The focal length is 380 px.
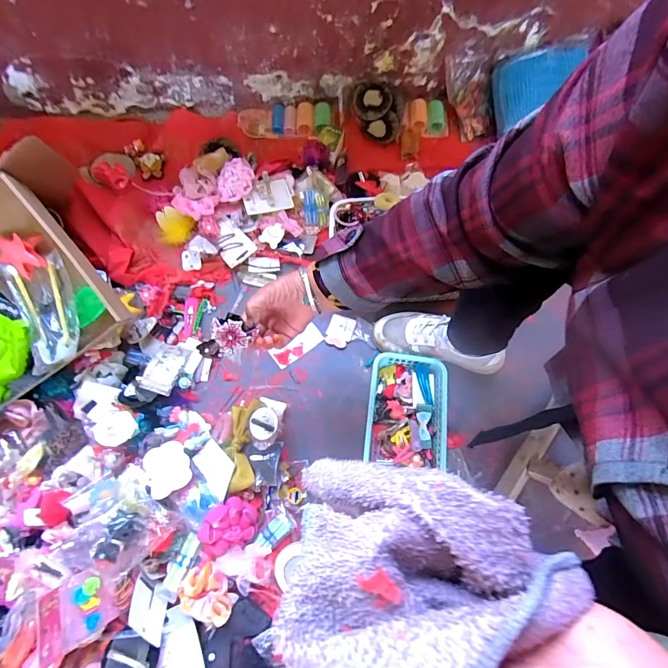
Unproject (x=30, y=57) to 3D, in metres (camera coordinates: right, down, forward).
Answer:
(-0.652, -0.594, 0.814)

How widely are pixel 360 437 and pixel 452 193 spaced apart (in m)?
0.458

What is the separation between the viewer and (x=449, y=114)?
3.092 feet

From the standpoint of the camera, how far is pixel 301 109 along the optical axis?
3.186 feet

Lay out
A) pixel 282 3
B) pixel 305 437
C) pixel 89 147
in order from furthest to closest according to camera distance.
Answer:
pixel 89 147 > pixel 282 3 > pixel 305 437

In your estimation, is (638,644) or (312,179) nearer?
(638,644)

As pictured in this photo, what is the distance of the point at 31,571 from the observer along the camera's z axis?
0.460 metres

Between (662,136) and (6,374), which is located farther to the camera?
(6,374)

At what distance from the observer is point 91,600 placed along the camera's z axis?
0.488m

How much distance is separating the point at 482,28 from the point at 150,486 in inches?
44.73

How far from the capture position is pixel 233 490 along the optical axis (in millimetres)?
585

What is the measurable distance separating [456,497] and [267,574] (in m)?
0.507

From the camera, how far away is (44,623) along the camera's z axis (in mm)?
446

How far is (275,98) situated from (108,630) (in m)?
1.096

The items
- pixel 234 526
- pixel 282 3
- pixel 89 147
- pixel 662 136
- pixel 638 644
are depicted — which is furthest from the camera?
pixel 89 147

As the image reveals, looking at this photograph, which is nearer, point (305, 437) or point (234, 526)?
point (234, 526)

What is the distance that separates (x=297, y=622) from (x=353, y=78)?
42.06 inches

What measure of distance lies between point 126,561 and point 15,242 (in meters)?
0.515

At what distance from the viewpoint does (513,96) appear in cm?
94.6

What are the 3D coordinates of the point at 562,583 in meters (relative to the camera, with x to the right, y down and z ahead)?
(0.088, 0.096, 0.146)

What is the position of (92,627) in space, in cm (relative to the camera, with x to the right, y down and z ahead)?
(-30.8, 37.4, 48.3)

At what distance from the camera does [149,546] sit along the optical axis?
0.526 metres

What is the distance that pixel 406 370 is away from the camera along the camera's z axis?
0.690m
